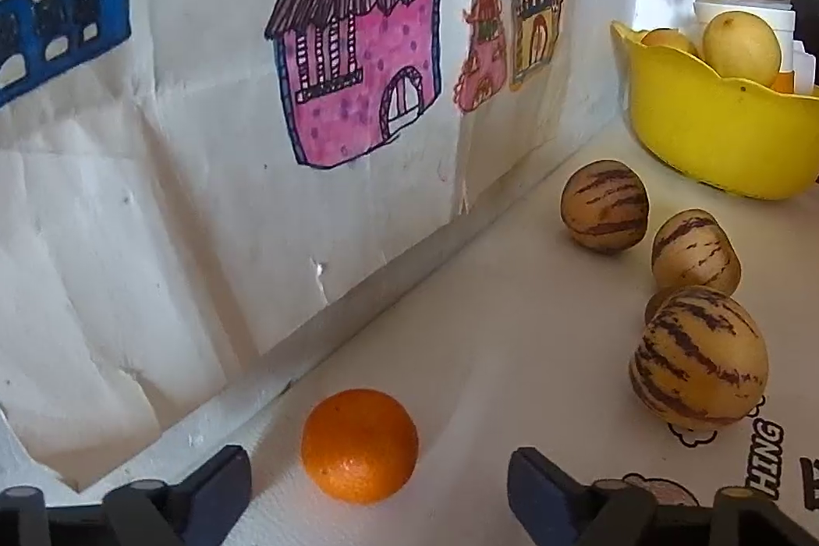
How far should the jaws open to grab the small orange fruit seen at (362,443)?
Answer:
Approx. 32 mm
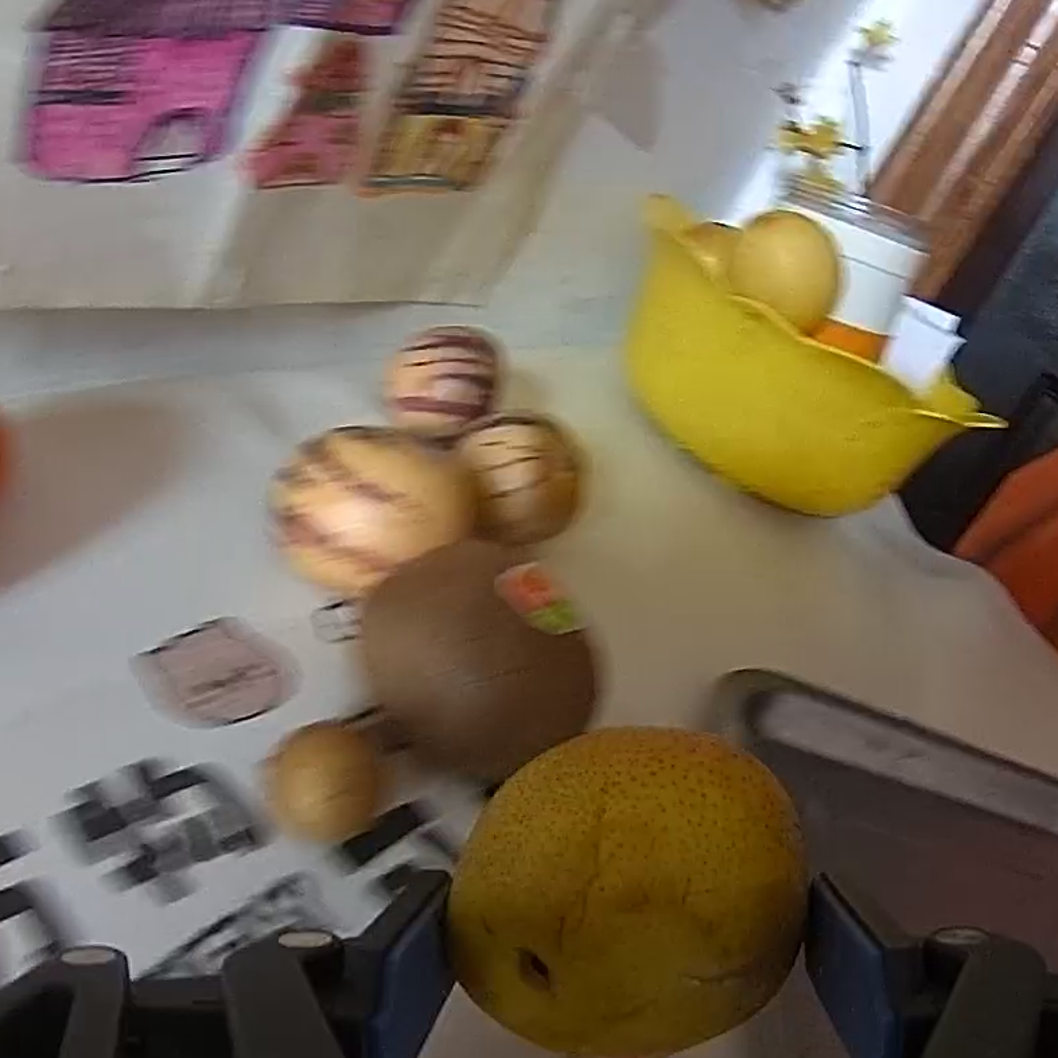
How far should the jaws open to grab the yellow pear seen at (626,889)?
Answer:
Approx. 47 mm
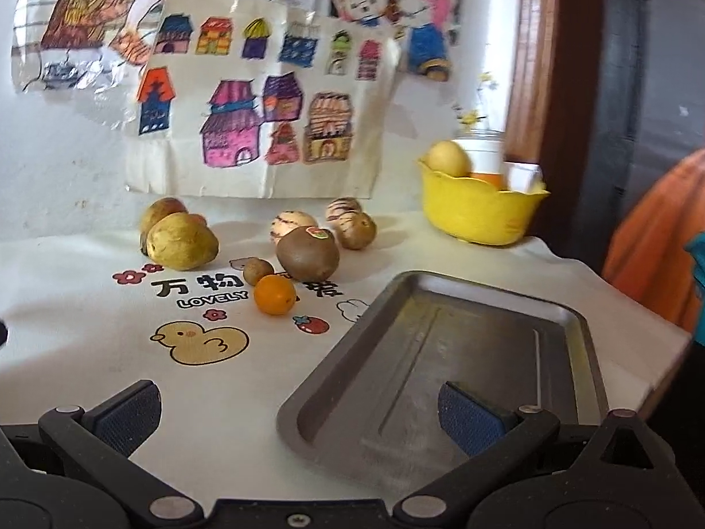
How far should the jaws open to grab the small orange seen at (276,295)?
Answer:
Approx. 34 mm
